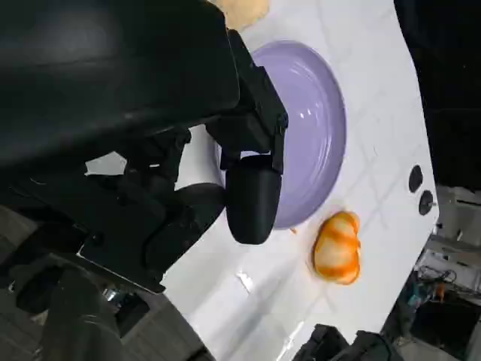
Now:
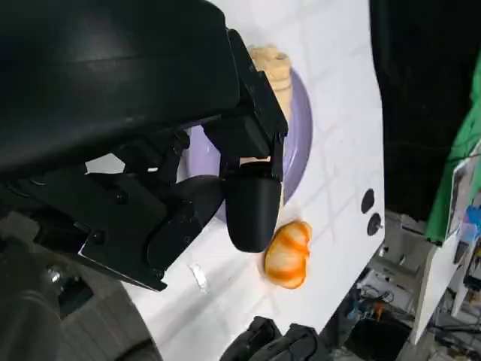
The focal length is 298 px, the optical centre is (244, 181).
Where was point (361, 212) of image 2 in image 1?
[410, 191]
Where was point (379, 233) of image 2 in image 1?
[433, 211]
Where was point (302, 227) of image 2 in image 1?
[348, 217]
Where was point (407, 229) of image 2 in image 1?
[463, 202]
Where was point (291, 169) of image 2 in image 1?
[329, 159]
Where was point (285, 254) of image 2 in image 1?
[335, 249]
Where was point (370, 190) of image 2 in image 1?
[417, 167]
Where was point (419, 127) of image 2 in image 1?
[462, 89]
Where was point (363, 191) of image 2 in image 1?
[409, 169]
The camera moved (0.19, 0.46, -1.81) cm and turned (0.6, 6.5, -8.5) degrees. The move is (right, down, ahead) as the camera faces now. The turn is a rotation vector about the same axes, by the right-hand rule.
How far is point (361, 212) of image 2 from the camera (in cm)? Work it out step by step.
In image 1: (410, 191)
Lens distortion: small
Corrected for the turn = (410, 191) rotated by (-0.6, -6.5, 8.5) degrees = (365, 214)
Parallax in x = 365 - 361 = 4 px, too small to triangulate
Depth ≈ 63.9 cm
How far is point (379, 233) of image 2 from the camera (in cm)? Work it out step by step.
In image 1: (433, 211)
Lens distortion: small
Corrected for the turn = (433, 211) rotated by (-0.6, -6.5, 8.5) degrees = (383, 236)
Parallax in x = 383 - 379 = 4 px, too small to triangulate
Depth ≈ 74.8 cm
